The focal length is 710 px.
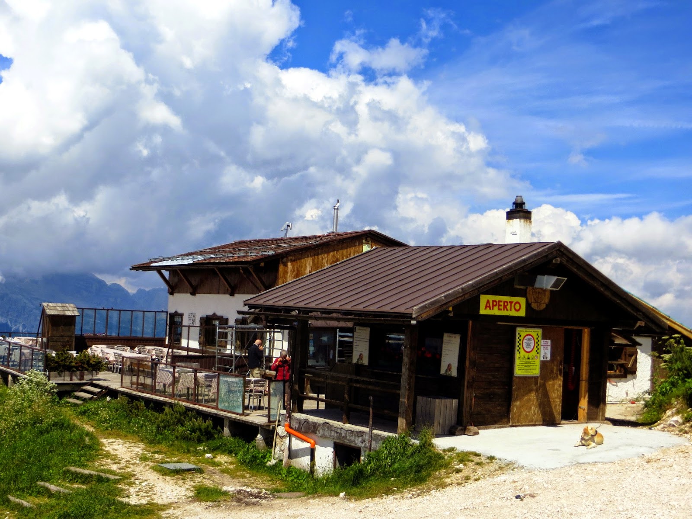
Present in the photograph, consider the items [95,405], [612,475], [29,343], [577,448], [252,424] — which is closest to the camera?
[612,475]

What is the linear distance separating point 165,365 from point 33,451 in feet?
13.6

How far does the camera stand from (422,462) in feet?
38.3

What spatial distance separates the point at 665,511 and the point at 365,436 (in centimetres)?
601

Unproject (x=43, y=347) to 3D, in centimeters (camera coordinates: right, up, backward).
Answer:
(-1079, -315, -2538)

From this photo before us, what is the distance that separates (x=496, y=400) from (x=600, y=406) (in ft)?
10.8

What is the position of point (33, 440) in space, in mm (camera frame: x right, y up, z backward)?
(-7192, -4166, -16406)

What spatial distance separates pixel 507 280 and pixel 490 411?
2.61 meters

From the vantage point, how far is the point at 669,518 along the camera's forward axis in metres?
8.15

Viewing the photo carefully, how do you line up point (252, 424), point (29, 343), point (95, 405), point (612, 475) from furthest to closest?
point (29, 343) > point (95, 405) > point (252, 424) > point (612, 475)

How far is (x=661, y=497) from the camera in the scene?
9031 mm

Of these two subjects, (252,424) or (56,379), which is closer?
(252,424)

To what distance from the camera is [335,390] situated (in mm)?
15992

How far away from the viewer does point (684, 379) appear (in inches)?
607

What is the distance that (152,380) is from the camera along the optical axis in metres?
19.3

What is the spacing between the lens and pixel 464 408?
1341 cm

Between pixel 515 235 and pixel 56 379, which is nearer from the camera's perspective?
pixel 515 235

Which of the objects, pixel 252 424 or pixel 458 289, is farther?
pixel 252 424

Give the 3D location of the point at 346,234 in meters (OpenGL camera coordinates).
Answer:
(0.01, 0.86, -24.78)

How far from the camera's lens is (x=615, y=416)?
1811 cm

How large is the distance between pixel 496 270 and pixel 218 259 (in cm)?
1372

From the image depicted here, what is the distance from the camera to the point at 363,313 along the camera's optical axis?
13367mm

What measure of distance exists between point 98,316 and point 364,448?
23.3 metres
